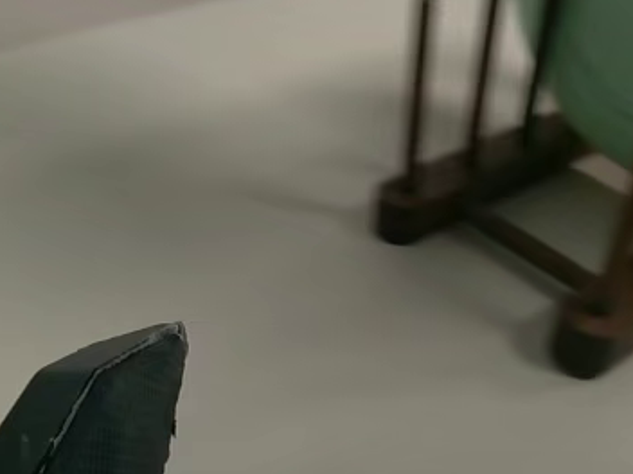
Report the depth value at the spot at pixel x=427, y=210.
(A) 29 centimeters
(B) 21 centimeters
A
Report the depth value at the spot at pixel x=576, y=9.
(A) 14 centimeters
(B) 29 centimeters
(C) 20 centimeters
B
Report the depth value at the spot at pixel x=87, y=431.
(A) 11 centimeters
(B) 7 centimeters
B
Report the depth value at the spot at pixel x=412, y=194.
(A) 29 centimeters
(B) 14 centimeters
A
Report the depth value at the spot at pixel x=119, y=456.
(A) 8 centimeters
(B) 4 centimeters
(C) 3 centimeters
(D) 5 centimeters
A
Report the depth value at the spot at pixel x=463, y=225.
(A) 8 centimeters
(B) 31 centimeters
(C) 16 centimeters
B
